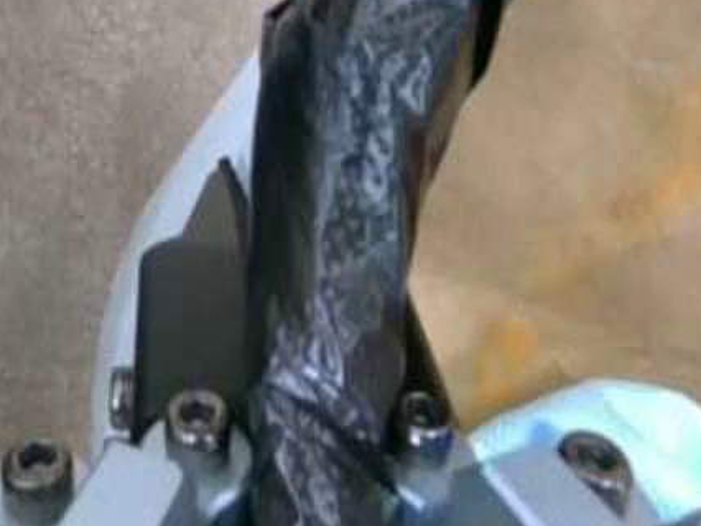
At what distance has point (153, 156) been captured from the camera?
17.46 inches

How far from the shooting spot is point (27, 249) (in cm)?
40.3

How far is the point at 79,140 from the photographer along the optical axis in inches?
16.70

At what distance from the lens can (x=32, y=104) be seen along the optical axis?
16.32 inches

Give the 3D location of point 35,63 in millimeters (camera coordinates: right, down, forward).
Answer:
(-173, -83, 418)

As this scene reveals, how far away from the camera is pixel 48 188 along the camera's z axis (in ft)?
1.353

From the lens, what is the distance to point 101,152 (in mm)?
429

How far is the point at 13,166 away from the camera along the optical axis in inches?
15.93

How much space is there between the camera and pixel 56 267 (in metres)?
0.409

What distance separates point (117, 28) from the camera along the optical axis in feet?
1.456
